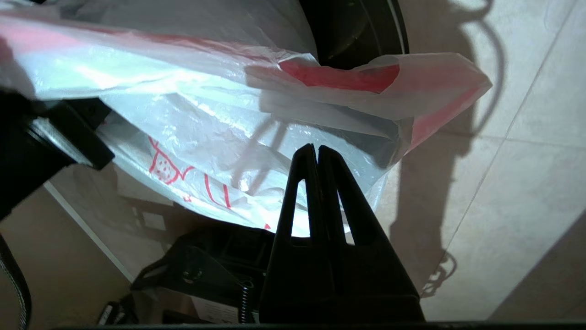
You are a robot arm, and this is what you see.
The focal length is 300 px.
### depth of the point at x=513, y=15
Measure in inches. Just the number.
15

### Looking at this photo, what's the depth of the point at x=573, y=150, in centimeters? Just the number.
45

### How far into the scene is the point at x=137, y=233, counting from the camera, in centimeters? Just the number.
93

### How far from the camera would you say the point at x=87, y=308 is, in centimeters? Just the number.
101

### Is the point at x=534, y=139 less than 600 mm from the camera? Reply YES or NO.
YES

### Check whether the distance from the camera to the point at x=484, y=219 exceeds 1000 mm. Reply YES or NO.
NO

